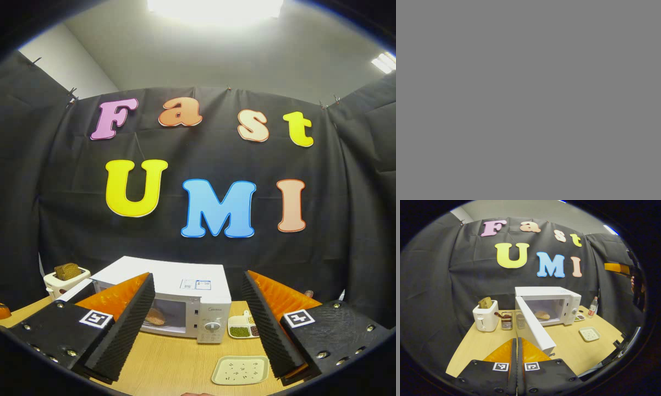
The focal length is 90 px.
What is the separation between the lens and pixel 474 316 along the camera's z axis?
427mm

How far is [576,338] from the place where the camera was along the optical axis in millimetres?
453

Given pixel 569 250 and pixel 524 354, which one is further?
pixel 569 250

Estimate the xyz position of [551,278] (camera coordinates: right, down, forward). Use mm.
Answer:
(230, -234, 893)

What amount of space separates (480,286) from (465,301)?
0.822 ft

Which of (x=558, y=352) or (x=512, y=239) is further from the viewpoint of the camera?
(x=512, y=239)

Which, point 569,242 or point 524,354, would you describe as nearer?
point 524,354

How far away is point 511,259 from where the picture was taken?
74.5cm

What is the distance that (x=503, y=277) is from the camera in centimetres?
74.8

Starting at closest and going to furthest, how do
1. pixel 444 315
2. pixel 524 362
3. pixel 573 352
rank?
pixel 524 362 → pixel 573 352 → pixel 444 315

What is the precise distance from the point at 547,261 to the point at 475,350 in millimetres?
1021

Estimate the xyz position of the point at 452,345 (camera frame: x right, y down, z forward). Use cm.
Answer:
(-75.6, 55.4, 46.8)

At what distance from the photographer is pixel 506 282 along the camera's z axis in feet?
2.523

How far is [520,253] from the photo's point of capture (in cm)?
73.9

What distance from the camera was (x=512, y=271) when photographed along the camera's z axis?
0.755m

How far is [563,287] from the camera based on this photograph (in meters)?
0.958

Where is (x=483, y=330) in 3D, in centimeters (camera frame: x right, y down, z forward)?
(-29.3, 23.5, 46.2)

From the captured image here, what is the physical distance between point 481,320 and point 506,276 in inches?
19.63

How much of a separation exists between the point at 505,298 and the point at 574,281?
844mm

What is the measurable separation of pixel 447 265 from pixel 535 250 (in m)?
0.907

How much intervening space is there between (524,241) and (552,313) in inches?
32.74

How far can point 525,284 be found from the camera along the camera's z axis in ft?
2.730

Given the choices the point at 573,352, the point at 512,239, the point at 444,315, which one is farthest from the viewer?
the point at 512,239
